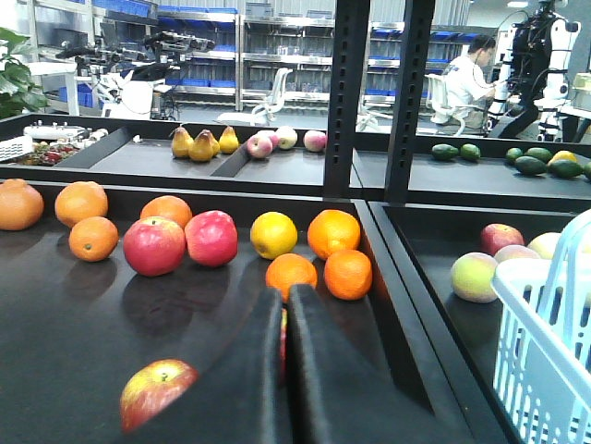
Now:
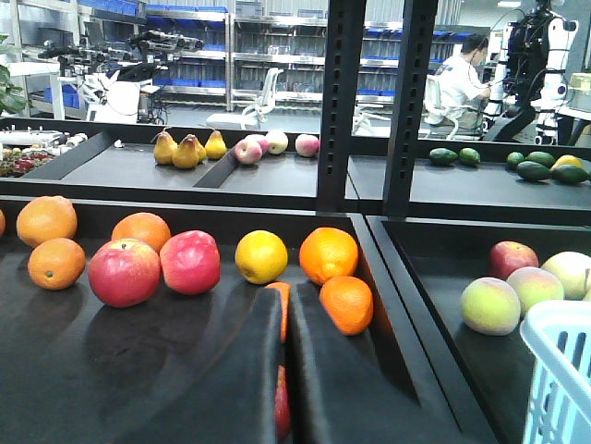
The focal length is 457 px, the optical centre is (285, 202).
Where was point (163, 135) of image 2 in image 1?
[180, 130]
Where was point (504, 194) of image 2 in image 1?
[501, 186]
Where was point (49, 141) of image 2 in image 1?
[73, 136]
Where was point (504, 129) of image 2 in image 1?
[508, 128]
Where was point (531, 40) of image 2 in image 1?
[534, 40]
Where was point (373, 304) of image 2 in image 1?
[372, 273]
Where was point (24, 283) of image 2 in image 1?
[64, 256]
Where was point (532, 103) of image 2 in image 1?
[535, 102]
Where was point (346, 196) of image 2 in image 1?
[351, 185]
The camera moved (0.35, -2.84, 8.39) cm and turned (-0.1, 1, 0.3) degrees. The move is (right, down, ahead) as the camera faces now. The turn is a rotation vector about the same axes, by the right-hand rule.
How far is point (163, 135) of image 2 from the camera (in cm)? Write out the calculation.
Same point in image 1: (180, 130)
Lens distortion: small
With the camera's turn undone = (180, 130) rotated by (0.1, -1, -0.3) degrees = (171, 129)
Parallax in x = 171 - 163 = 8 px, too small to triangulate
Estimated depth ≈ 136.6 cm
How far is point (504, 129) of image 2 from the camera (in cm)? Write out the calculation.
Same point in image 1: (508, 128)
Lens distortion: small
With the camera's turn undone = (508, 128) rotated by (0.1, -1, -0.3) degrees = (498, 127)
Parallax in x = 498 - 504 = -6 px, too small to triangulate
Estimated depth ≈ 250.6 cm
